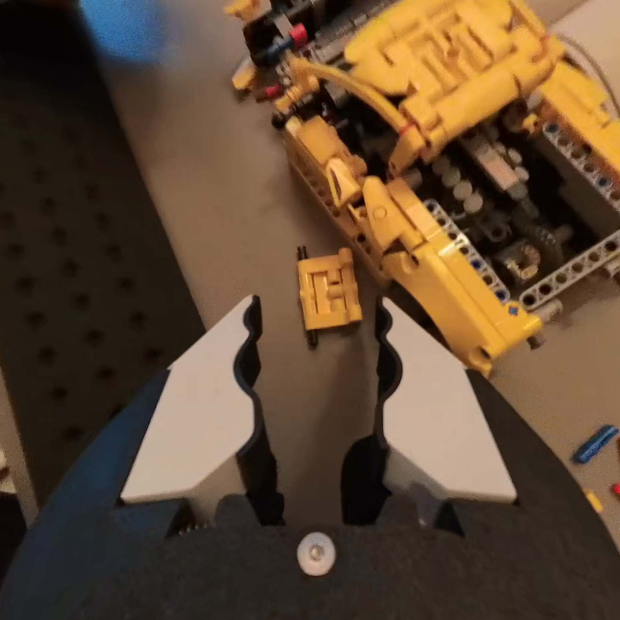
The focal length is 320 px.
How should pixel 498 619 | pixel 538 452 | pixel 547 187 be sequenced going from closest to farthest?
pixel 498 619 → pixel 538 452 → pixel 547 187

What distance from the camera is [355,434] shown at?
0.539 feet

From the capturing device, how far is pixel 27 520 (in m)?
0.174

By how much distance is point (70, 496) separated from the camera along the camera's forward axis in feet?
0.199

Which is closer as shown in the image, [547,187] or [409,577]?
[409,577]

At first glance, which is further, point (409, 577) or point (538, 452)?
point (538, 452)

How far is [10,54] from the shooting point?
22.4cm

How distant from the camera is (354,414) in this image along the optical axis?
0.547 ft

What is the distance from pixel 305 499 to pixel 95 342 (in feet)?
0.447

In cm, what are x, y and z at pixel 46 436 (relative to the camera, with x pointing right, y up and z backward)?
(-12.8, -6.3, -15.8)

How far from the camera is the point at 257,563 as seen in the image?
4.6 cm

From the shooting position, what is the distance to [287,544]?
48 millimetres

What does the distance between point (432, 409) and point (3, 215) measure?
24.5cm

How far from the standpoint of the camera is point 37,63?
0.731ft

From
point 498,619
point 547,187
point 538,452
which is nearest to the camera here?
point 498,619

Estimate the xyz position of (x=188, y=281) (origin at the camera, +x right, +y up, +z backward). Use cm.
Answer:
(-7.2, 1.6, -19.8)

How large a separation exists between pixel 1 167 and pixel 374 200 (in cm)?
21.8

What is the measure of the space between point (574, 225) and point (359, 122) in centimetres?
11.8

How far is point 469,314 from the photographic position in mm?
125

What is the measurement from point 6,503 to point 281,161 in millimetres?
249

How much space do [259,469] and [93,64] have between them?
293 millimetres

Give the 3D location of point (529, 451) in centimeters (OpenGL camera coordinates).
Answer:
(4.8, -3.1, -6.5)
